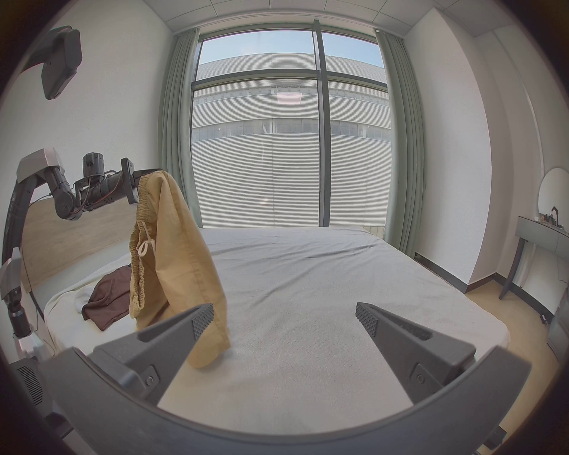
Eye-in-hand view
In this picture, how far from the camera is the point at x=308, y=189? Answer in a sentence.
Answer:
The camera sees the point at x=308, y=189 at a depth of 154.9 cm.
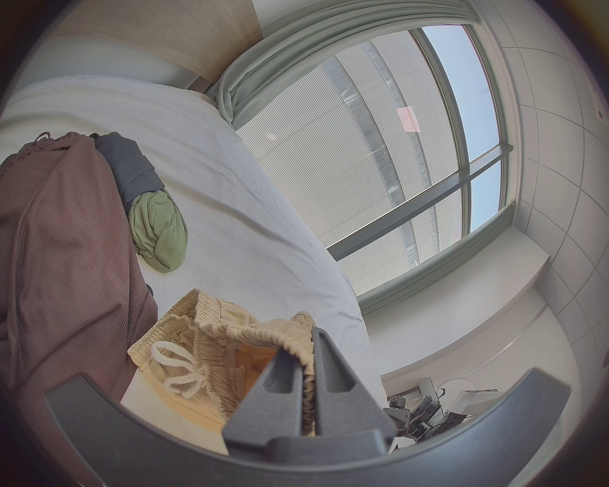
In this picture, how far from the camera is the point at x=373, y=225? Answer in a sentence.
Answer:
The camera sees the point at x=373, y=225 at a depth of 146.8 cm.
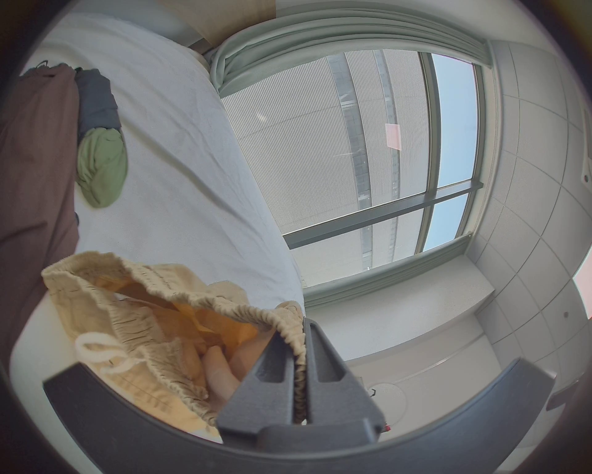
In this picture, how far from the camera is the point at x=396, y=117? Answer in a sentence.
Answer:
The camera sees the point at x=396, y=117 at a depth of 96.5 cm.
